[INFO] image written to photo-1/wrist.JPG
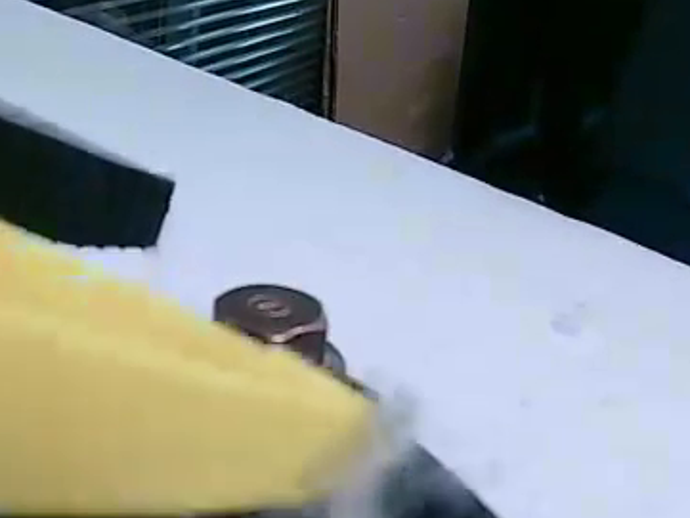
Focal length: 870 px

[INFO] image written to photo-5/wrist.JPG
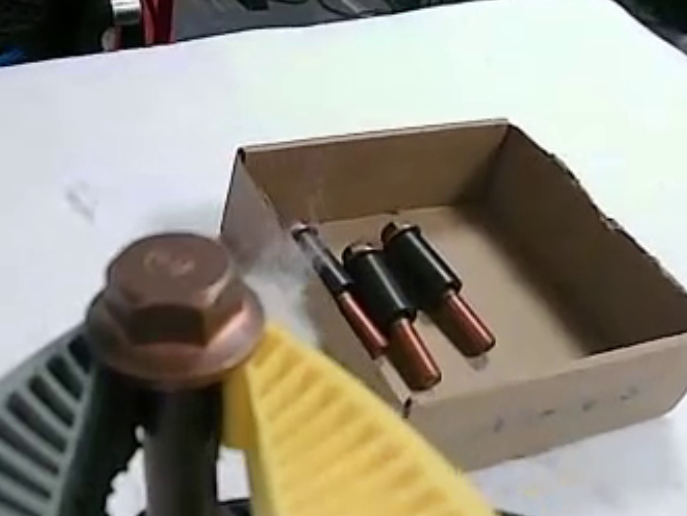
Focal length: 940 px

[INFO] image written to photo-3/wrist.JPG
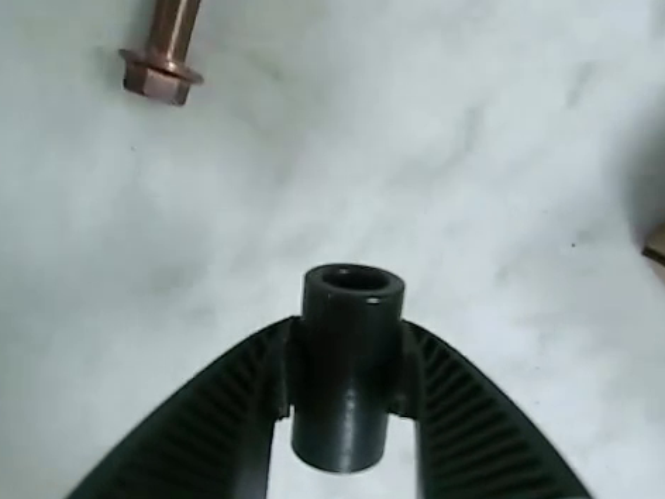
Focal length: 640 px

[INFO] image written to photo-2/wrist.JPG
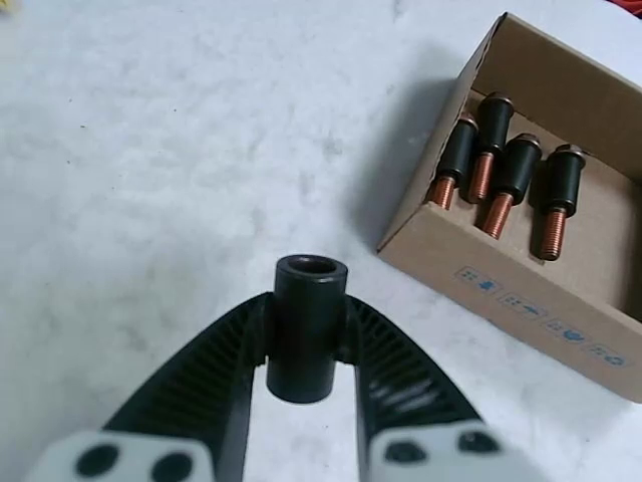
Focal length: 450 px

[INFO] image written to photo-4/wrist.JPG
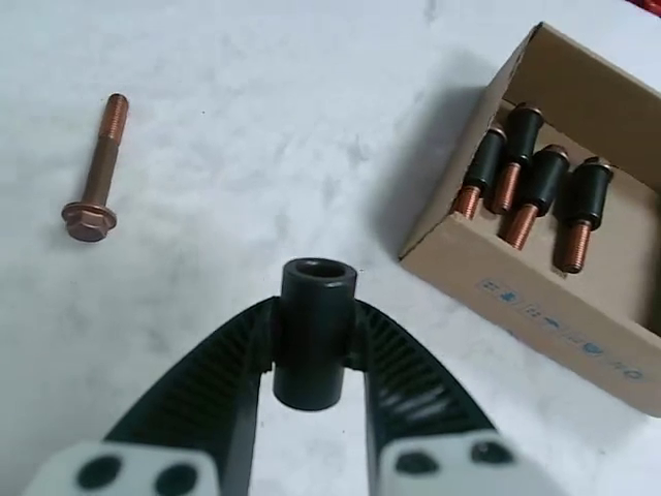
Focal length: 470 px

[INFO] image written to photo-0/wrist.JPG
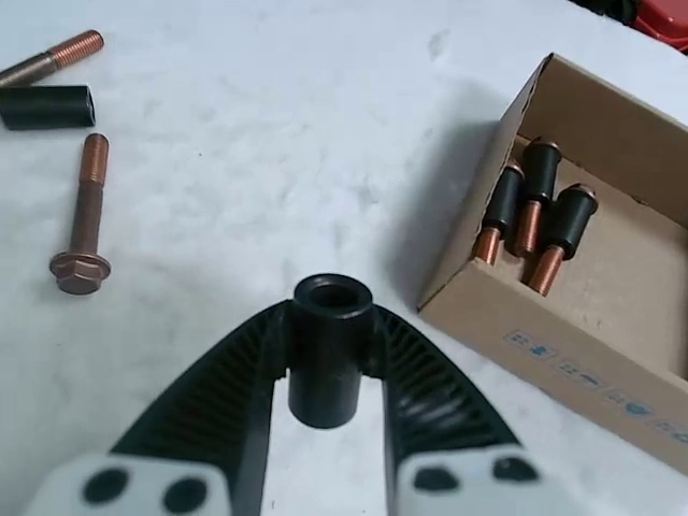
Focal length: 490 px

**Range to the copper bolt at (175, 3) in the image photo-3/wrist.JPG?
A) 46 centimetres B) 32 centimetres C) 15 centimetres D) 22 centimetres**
C

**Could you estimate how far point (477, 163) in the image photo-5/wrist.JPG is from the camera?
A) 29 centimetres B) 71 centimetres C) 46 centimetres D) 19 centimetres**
C

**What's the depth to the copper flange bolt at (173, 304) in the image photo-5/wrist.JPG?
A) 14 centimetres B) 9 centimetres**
B

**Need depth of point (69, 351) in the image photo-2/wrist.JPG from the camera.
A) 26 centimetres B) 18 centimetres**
B

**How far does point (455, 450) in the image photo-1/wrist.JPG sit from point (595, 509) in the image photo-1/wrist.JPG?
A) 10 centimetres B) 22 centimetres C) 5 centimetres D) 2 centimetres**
C

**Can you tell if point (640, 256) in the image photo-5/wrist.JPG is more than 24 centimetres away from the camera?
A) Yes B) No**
A

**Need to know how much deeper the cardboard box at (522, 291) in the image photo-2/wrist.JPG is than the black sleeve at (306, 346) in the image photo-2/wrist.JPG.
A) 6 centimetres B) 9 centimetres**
A

